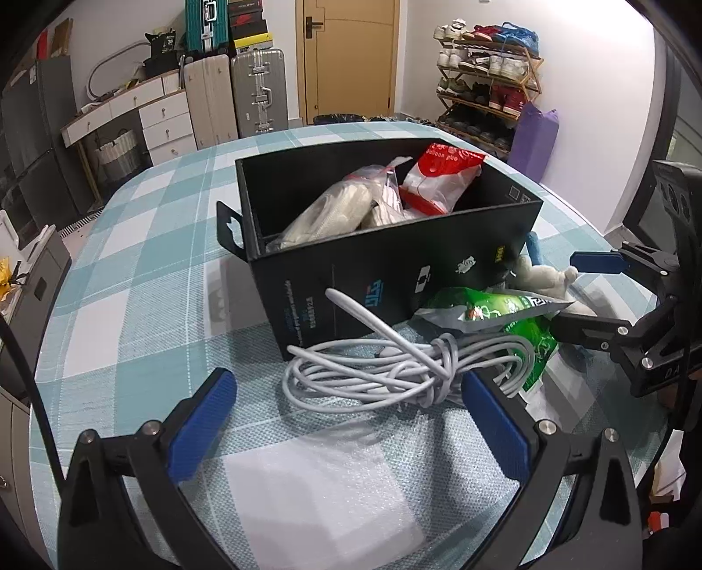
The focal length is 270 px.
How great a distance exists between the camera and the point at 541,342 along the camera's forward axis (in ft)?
0.46

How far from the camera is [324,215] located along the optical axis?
0.486 feet

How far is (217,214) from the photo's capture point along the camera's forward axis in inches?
5.13

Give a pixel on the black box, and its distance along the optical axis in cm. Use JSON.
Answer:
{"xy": [395, 262], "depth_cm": 11.9}

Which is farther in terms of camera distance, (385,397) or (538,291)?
(538,291)

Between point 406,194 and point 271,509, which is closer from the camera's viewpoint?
point 271,509

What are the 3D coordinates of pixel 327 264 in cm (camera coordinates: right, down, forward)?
(-0.9, -1.1, 10.4)

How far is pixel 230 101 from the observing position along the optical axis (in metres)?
1.29

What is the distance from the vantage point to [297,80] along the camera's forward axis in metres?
1.70

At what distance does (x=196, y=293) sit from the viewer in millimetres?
174

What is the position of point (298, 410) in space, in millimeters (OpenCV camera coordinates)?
(-26, 59, 125)

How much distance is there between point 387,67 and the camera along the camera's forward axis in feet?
6.08

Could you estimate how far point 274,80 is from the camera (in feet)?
4.23

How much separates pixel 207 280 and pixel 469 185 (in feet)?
0.71

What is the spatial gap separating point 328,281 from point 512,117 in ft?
5.08

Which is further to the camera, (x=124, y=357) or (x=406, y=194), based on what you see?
(x=406, y=194)

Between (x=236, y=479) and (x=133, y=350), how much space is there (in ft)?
0.37

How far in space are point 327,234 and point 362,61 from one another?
257.8cm

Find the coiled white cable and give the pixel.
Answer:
[395, 368]
